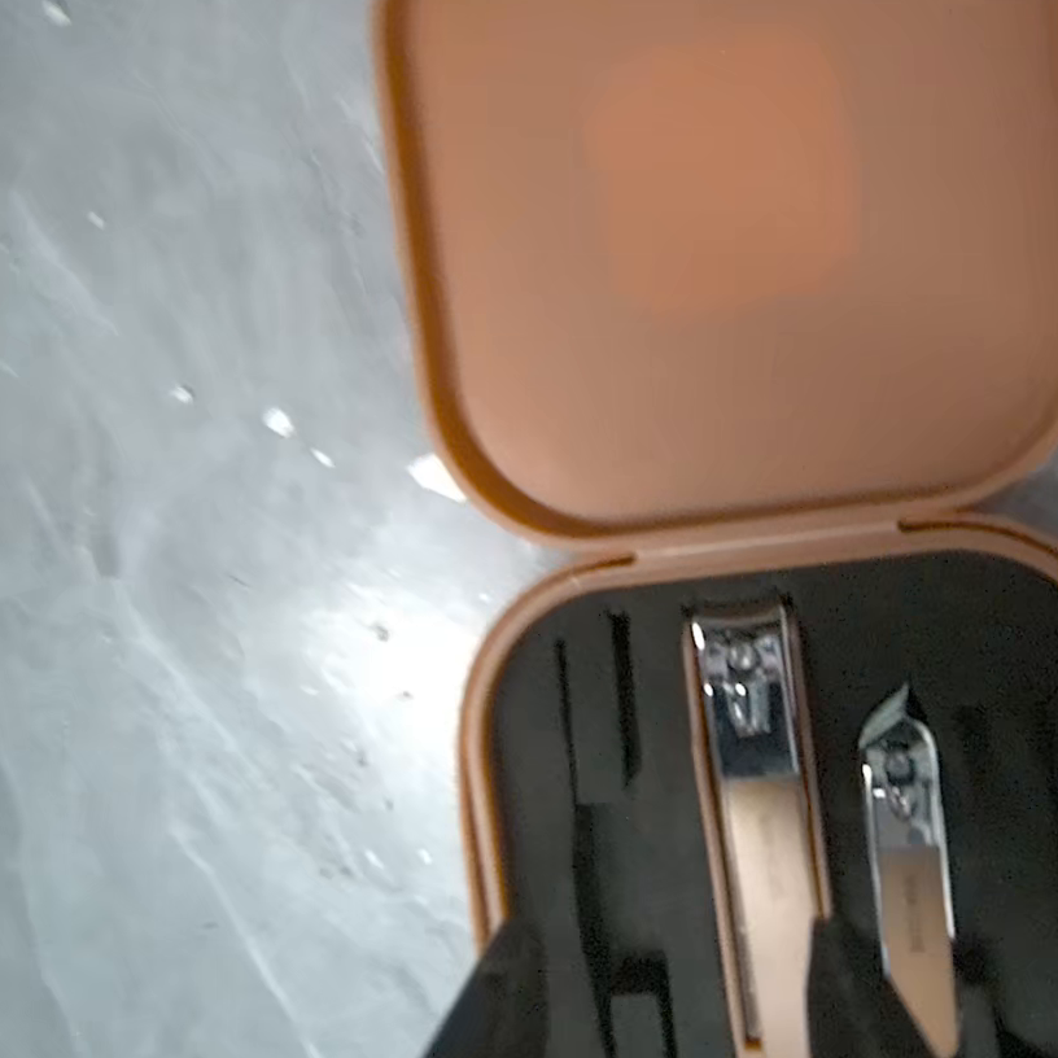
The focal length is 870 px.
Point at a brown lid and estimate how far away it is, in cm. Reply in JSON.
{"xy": [735, 56], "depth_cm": 13.6}
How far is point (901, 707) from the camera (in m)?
0.134
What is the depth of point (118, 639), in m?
0.174
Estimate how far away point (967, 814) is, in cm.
13.3
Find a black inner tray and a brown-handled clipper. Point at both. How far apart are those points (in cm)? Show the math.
Black inner tray: at (961, 624), depth ≈ 13.2 cm
Brown-handled clipper: at (744, 645), depth ≈ 13.6 cm
Difference across the image ≈ 3.2 cm
Depth difference = 13.6 − 13.2 = 0.4 cm
Total distance = √(difference across the image² + depth difference²) = √(3.2² + 0.4²) = 3.2 cm
